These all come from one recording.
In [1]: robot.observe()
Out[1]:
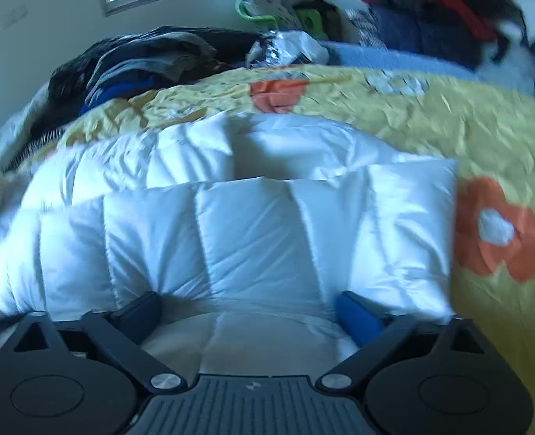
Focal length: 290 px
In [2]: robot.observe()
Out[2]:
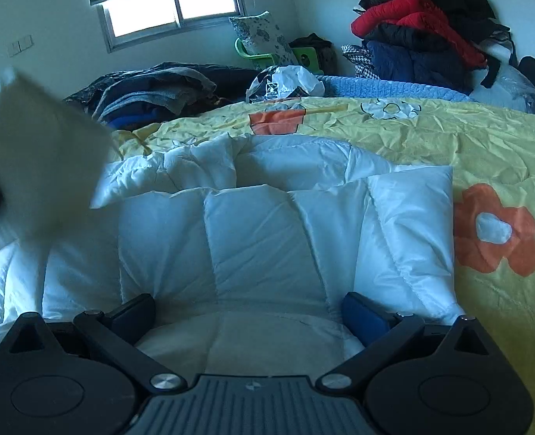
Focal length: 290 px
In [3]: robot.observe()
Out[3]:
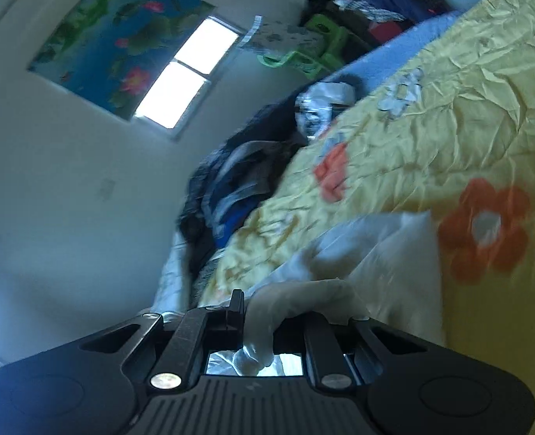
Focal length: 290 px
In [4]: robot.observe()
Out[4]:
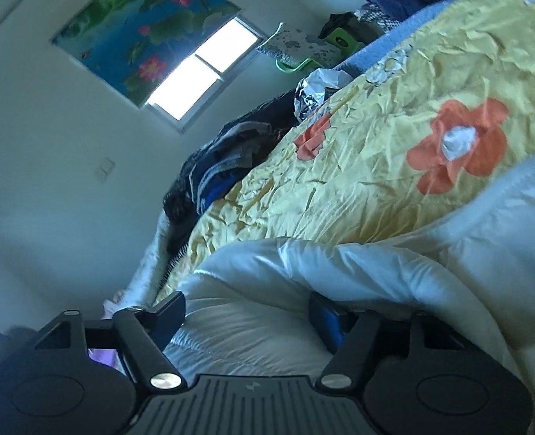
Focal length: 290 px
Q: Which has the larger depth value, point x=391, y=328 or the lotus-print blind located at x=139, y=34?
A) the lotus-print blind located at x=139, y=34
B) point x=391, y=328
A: A
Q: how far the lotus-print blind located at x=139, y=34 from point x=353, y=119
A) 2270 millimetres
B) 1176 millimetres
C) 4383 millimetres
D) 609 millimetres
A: A
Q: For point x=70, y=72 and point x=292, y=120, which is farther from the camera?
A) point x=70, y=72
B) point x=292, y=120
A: A
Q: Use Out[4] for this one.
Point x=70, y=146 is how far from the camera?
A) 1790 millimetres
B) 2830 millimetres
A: A
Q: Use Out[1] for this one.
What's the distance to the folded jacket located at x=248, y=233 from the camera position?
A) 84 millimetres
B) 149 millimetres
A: B
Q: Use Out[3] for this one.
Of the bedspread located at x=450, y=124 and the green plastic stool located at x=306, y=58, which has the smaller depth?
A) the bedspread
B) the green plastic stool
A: A
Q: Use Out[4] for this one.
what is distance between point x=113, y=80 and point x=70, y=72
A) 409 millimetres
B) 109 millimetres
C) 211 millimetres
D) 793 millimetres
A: A
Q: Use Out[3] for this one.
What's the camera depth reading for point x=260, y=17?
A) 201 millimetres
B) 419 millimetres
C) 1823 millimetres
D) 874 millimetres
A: C
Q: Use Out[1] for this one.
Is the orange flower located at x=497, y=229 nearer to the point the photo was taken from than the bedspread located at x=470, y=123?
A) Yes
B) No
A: A
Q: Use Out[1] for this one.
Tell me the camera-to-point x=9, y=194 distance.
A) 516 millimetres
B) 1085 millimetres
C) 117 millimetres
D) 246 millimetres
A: D
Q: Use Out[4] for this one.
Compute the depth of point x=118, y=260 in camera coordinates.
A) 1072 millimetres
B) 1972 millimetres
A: B
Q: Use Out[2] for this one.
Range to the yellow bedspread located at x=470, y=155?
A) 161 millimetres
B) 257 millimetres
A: B
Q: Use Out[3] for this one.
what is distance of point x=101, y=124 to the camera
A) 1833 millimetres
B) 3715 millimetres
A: A
